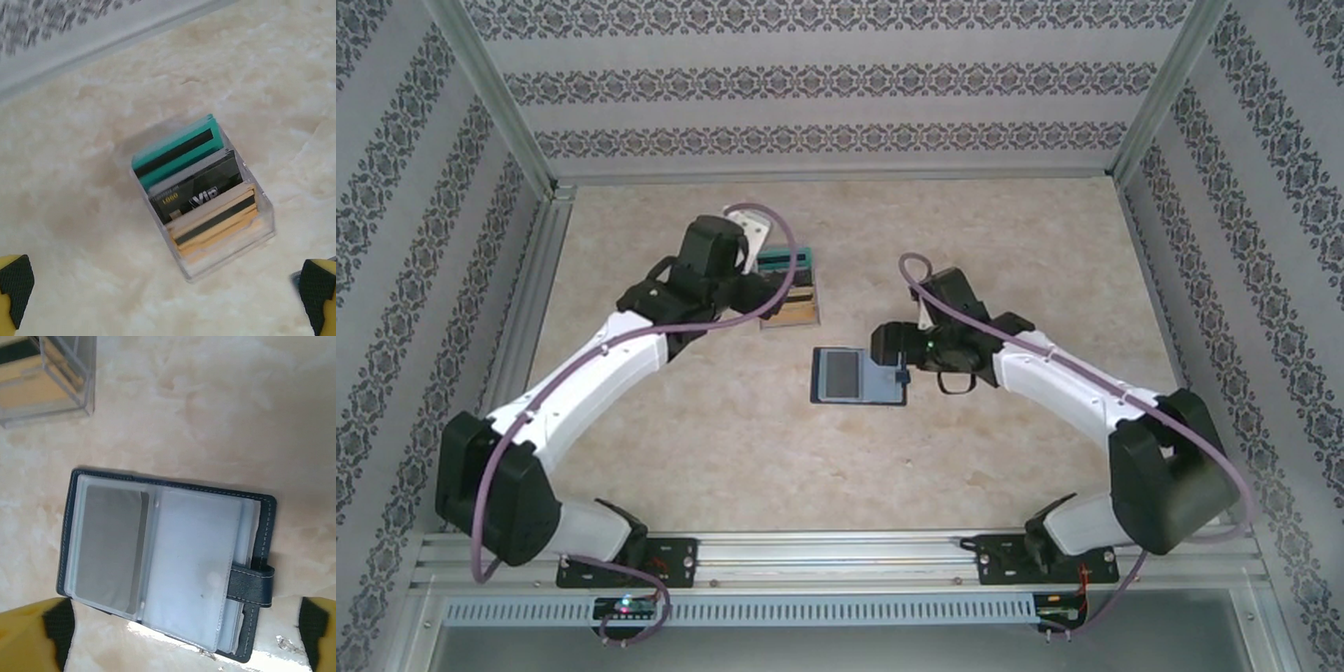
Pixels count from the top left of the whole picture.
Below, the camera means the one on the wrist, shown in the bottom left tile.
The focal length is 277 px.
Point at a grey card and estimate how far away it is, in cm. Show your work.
Position in the image: (107, 546)
Endpoints: (104, 604), (117, 489)
Size in the image = √((117 - 104)² + (604 - 489)²) = 116 px
True size ≈ 8.4 cm
Distance from the camera = focal length × true size / size in the image = 277 × 8.4 / 116 = 20.1 cm
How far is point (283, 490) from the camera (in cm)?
16.5
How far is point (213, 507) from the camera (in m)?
0.17
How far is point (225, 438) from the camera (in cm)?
17.9
